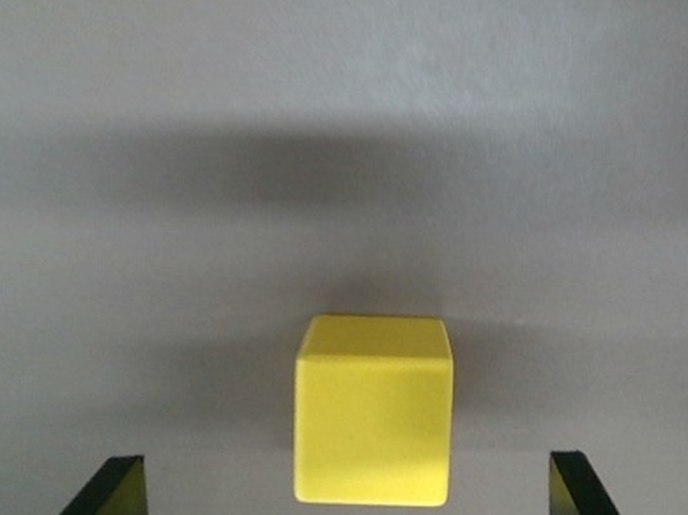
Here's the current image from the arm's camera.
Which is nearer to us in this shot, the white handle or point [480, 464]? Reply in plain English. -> I can't see the white handle here.
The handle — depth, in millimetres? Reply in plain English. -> I can't answer that: there isn't a handle in the photo.
